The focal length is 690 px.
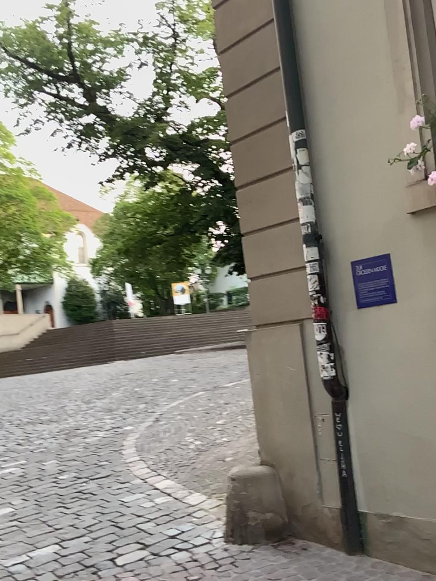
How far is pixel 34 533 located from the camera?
4845mm

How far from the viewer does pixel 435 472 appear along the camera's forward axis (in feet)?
11.8

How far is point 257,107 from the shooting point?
449cm

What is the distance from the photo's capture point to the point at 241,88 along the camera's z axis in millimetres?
4697

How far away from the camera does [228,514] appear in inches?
175

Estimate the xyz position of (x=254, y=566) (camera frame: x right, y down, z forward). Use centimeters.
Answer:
(21, 161, 396)

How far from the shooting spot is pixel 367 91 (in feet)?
12.8

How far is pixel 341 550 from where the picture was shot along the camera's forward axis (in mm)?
4042

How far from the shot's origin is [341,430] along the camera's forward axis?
4092mm

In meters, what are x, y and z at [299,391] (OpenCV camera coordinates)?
(0.52, 0.64, 4.32)

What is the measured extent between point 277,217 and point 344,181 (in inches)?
21.6

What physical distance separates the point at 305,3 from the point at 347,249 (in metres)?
1.50

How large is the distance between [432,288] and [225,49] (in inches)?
91.2

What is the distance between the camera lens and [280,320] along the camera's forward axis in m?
4.45

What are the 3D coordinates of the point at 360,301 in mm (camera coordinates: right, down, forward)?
(826, 62, 3964)
